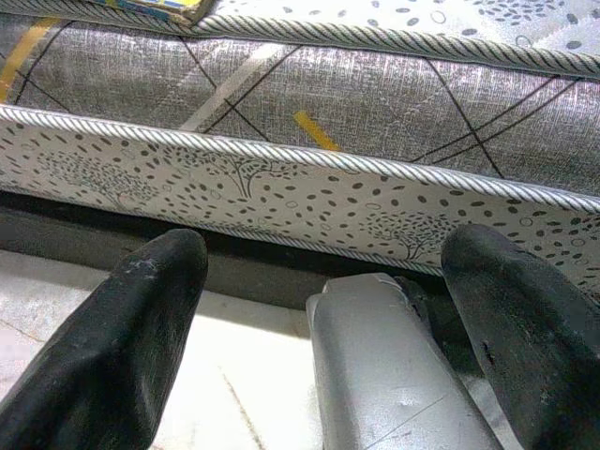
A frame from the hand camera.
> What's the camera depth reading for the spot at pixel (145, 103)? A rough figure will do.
254 mm.
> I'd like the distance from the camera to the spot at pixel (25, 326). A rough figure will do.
Roughly 559 mm from the viewpoint.
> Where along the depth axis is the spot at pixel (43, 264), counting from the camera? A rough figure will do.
The spot at pixel (43, 264) sits about 595 mm away.
